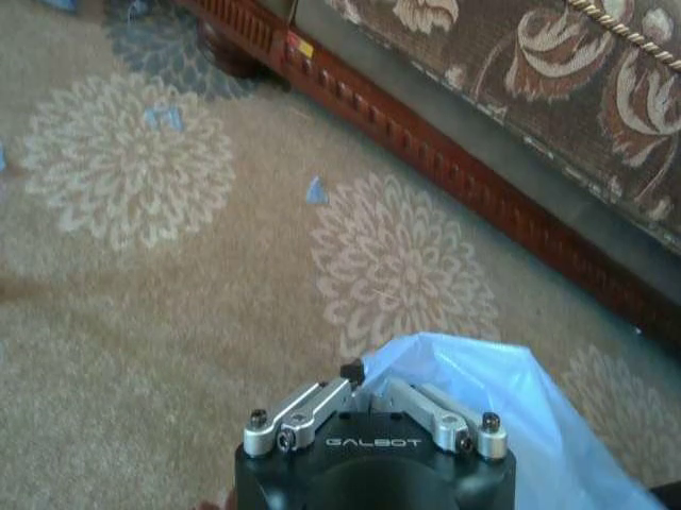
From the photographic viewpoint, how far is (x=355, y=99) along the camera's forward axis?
0.721m

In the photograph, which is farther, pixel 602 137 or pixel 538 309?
pixel 538 309

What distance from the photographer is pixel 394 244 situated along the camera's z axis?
764 mm

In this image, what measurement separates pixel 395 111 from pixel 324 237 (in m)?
0.247

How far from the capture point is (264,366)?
1.762 ft

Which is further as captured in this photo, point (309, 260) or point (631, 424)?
point (631, 424)

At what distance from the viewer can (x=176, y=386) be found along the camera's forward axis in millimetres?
476

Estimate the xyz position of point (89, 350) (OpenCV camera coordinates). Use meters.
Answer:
(-0.338, 0.090, 0.453)

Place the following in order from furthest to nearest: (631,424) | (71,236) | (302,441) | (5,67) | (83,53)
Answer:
(631,424) > (83,53) > (5,67) > (71,236) > (302,441)

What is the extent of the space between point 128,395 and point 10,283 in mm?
190

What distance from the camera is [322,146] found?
2.675ft

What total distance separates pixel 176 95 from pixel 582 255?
0.916m

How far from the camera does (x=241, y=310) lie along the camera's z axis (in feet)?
1.839

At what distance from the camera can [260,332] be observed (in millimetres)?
558

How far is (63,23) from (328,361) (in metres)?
0.711

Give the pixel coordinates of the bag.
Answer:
[483,400]

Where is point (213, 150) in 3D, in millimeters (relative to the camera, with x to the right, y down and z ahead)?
(-262, -161, 681)

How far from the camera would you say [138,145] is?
619 millimetres
